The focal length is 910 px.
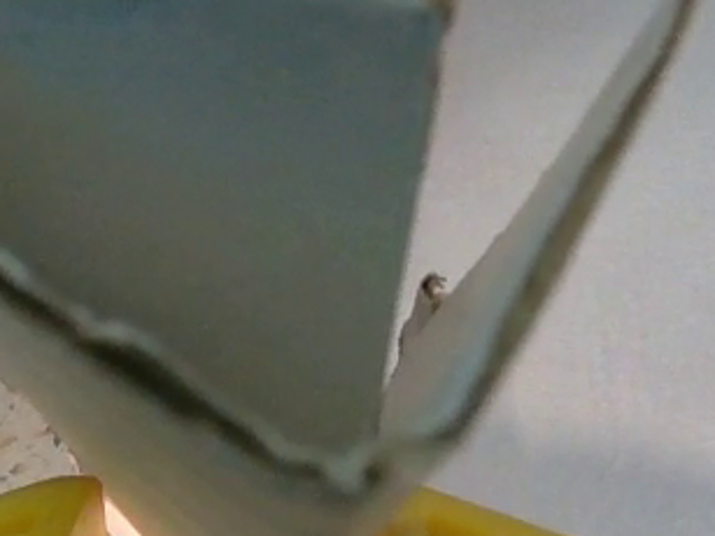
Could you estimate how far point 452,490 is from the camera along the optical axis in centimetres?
16.8

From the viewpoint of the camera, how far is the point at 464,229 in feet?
0.63

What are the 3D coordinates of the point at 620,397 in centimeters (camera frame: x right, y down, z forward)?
(5.0, 2.4, 18.6)

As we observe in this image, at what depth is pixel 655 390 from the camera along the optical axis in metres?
0.19

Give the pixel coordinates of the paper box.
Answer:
(150, 106)

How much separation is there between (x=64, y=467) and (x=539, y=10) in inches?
6.14

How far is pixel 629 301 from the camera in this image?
0.20 meters

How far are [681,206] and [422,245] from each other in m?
0.06

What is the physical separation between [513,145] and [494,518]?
0.13 m

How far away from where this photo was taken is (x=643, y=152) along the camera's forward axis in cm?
21.6

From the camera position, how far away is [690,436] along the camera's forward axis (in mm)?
186

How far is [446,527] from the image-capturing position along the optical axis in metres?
0.08

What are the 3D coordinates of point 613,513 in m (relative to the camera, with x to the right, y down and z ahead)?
(0.045, 0.044, 0.175)

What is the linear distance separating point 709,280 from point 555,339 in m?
0.04

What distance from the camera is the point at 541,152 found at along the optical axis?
0.682 ft
